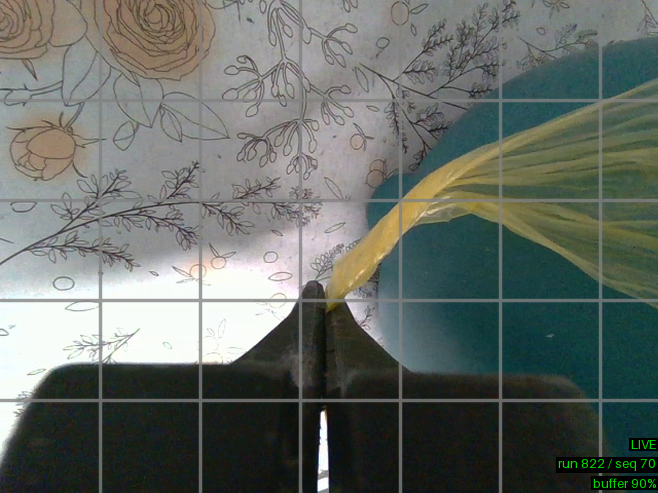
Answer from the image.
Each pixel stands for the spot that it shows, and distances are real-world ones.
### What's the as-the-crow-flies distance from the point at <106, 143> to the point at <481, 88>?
7 inches

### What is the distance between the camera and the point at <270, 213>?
7 inches

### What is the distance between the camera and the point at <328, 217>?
7 inches

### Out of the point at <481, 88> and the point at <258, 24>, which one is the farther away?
the point at <481, 88>

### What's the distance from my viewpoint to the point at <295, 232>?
7 inches

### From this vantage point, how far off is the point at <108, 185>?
6 inches

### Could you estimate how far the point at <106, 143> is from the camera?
5 inches

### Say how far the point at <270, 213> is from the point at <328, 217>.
1 inch

